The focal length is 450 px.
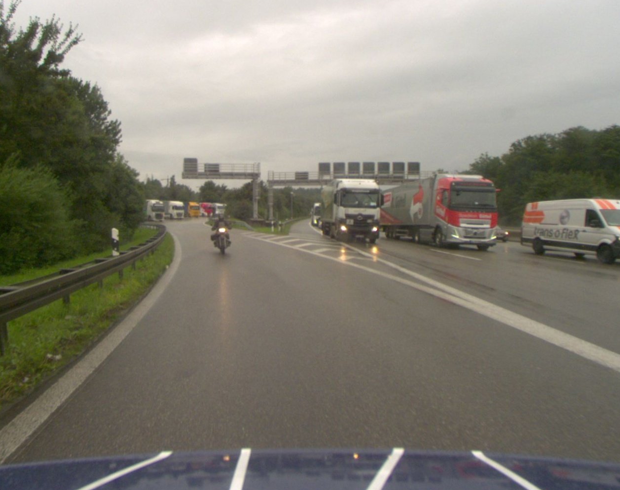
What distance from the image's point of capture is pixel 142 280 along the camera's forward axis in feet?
34.0

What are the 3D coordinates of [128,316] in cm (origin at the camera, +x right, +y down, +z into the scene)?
(-326, 126, 766)

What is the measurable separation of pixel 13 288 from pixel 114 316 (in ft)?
16.9

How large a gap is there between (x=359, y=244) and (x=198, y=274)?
15820 mm

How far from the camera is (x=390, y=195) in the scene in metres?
35.9

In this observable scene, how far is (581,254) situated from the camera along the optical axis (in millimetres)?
20155

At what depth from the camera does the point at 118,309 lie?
25.4 feet

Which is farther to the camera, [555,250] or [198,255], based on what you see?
[555,250]

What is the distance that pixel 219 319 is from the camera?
24.2 ft

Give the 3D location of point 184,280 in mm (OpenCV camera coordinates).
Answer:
(-3504, 969, 11993)

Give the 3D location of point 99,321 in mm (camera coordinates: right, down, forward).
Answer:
(-3209, 1145, 6457)

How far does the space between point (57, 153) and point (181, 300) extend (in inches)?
693

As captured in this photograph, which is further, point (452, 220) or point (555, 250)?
point (452, 220)

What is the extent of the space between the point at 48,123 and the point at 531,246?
23.4 meters

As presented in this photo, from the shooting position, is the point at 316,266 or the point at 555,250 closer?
the point at 316,266

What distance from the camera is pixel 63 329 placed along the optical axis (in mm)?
5576

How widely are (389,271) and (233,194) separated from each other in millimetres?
61622

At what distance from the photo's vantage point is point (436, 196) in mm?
25577

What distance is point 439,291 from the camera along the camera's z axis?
1044 cm

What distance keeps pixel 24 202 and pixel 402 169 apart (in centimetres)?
5242

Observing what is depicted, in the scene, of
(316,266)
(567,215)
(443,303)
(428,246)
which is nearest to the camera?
(443,303)

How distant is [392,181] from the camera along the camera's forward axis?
5974 cm

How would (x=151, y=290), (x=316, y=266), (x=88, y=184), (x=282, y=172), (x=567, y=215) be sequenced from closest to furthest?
(x=151, y=290) < (x=316, y=266) < (x=567, y=215) < (x=88, y=184) < (x=282, y=172)
